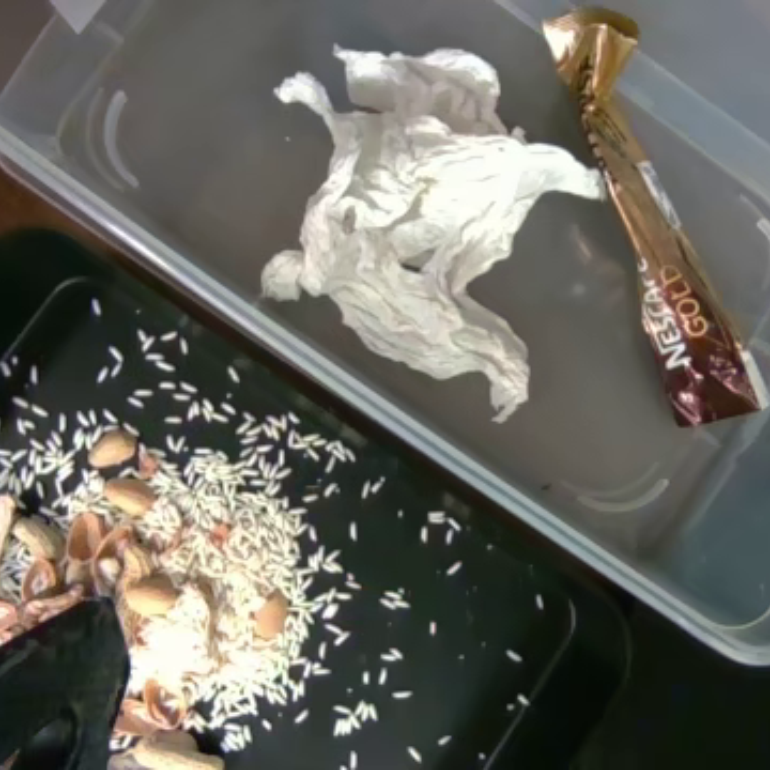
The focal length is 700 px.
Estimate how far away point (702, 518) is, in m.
0.283
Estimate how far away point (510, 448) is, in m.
0.285
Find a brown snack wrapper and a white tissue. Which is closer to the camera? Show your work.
Brown snack wrapper: at (711, 377), depth ≈ 27.1 cm
White tissue: at (435, 182), depth ≈ 24.3 cm
Comparison: 24.3 < 27.1
Closer to the camera: white tissue
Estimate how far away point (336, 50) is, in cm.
28.7
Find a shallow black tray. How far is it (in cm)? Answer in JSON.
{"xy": [11, 321], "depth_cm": 26.7}
